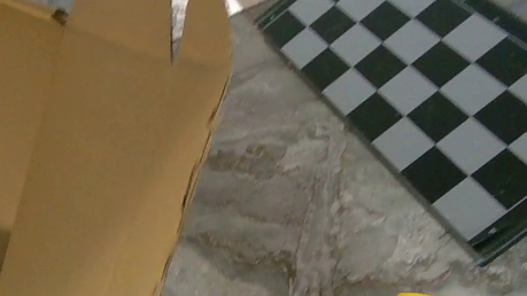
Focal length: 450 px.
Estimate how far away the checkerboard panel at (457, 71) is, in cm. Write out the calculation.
True size ≈ 17.9 cm
Edge pixels: (376, 150), (514, 18)
Size in the image = √((514 − 376)² + (150 − 18)²) = 191 px
Depth = focal length × true size / size in the image = 450 × 17.9 / 191 = 42.2 cm
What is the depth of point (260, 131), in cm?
53.0
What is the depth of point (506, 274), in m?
0.376
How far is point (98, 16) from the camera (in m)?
0.282
